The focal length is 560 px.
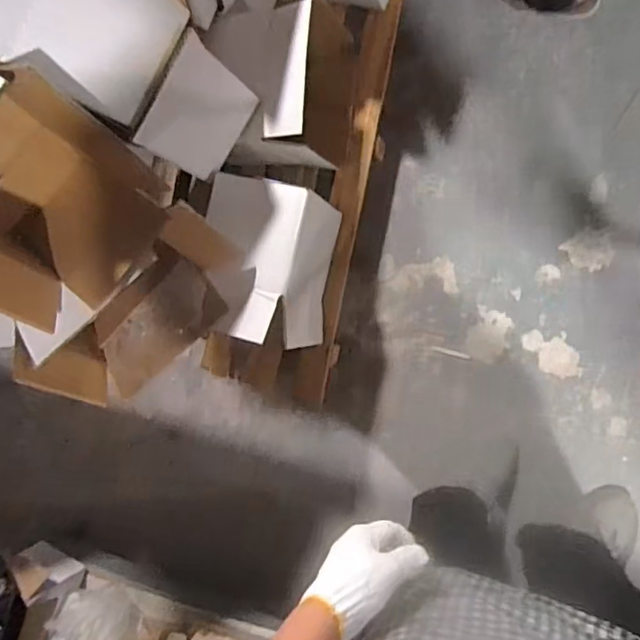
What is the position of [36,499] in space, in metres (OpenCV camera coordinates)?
(-0.703, 0.440, 1.457)

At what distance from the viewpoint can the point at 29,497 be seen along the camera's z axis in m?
1.479

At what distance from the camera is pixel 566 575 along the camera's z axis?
0.896 m

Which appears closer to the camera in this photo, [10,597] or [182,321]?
[182,321]

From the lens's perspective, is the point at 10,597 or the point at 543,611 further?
the point at 10,597

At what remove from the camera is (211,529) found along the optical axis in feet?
4.498

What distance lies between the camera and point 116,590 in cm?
111.7

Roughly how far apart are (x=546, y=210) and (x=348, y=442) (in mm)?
625

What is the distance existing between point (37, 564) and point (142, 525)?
0.991 ft

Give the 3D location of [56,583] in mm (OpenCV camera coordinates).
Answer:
(-500, 498, 1127)

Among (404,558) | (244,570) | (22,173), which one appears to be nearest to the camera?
(404,558)

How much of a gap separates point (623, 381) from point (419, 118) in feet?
2.174

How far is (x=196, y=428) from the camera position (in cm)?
134.1

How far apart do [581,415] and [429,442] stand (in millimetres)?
296

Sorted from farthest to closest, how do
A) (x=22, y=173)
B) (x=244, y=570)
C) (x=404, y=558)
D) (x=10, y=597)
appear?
(x=244, y=570) > (x=10, y=597) > (x=22, y=173) > (x=404, y=558)

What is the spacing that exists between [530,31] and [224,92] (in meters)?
0.666

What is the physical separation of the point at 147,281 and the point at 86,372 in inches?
6.55

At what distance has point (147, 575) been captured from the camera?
137.7 centimetres

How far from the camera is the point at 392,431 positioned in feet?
3.867

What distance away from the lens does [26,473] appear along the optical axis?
148.4 cm

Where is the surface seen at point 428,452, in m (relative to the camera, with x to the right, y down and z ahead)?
(0.220, 0.266, 1.149)

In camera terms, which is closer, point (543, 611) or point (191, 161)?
point (543, 611)

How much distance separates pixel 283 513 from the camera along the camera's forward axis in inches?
50.35
